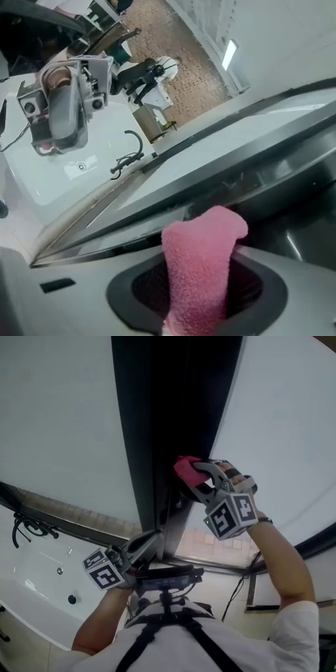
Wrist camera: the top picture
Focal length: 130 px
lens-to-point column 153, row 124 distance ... 1.75 m
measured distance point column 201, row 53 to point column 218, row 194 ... 4.32 m
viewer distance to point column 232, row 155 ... 0.17 m
